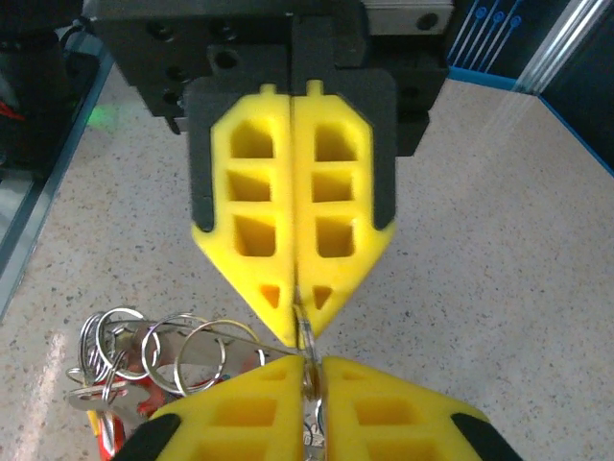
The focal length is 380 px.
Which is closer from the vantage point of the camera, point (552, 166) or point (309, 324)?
point (309, 324)

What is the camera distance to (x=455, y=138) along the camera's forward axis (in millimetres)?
517

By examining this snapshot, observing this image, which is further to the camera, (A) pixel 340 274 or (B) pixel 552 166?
(B) pixel 552 166

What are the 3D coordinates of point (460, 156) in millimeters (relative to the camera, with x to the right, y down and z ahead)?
(198, -102, 488)

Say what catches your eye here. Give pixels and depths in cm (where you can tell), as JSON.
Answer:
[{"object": "keys", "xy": [101, 422], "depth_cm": 18.3}, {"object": "keyring", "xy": [305, 331]}]

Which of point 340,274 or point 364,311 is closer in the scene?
point 340,274

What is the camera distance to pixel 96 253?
0.272 meters

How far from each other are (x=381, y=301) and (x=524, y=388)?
0.126 metres

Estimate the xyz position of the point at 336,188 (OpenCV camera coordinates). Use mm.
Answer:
(7, -12, 96)

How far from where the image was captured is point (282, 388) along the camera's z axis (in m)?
0.073

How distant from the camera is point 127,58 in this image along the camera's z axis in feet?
0.342

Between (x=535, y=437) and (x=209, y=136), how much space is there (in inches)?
11.85

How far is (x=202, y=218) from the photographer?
91 millimetres

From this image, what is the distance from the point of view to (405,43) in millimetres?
117

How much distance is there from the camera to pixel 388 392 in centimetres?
7.1

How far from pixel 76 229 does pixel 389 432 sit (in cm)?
29.3

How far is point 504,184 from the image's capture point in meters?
0.469

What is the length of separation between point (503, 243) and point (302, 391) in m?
0.380
